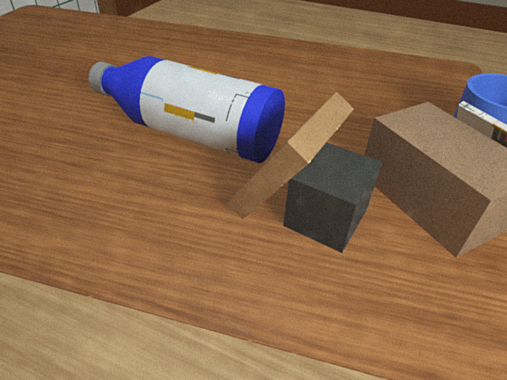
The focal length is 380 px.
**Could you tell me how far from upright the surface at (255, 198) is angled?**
0°.

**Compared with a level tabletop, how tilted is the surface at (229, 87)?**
13°.

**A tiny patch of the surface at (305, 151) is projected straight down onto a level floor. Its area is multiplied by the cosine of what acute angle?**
31°.

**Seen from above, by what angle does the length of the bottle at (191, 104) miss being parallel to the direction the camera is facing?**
66°.

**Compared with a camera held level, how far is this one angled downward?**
42°.

